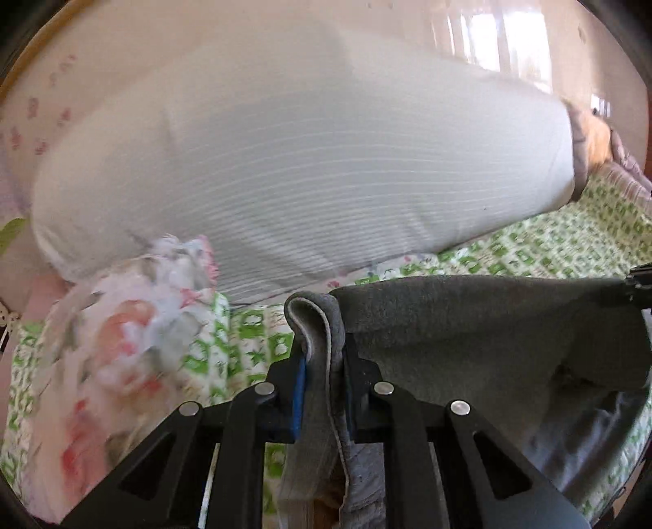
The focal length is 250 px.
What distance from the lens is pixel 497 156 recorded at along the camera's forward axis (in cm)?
37.9

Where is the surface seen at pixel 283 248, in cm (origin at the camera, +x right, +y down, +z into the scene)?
(-5.8, -3.6, 36.0)

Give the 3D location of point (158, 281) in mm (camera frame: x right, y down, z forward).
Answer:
(-162, 8, 207)

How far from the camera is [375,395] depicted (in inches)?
2.90

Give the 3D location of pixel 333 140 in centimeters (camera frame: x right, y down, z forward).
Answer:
(1.2, -17.1, 28.9)

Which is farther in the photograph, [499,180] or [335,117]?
[499,180]

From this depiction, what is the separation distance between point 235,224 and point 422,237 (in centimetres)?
31.7

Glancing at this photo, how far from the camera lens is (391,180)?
1.139 ft

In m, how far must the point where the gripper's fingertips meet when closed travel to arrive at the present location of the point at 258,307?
0.233

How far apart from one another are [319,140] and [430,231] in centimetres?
26.1

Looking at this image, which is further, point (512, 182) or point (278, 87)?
point (512, 182)

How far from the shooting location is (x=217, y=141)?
0.249 meters

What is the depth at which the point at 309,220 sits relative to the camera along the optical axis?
0.346 m

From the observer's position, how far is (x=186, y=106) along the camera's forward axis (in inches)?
8.35

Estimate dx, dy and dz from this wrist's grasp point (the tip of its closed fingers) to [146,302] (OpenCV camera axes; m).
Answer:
(-0.158, -0.009, 0.053)

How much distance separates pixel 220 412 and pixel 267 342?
0.227 metres

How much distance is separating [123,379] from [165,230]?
218mm

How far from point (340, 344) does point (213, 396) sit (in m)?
0.199

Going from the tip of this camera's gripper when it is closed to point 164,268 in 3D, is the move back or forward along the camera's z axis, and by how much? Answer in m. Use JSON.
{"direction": "forward", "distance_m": 0.090}

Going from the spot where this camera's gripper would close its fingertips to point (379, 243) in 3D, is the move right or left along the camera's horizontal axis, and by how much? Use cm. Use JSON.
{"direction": "right", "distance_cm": 9.2}

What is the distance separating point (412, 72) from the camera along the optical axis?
25.1 centimetres

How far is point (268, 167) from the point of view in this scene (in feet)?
0.943

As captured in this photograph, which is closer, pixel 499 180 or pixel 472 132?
pixel 472 132

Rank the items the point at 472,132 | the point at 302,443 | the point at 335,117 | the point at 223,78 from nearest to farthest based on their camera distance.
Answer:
the point at 302,443
the point at 223,78
the point at 335,117
the point at 472,132

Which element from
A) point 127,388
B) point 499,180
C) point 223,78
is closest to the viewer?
point 127,388

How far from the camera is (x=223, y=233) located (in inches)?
12.54

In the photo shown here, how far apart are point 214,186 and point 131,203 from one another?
12.3 cm
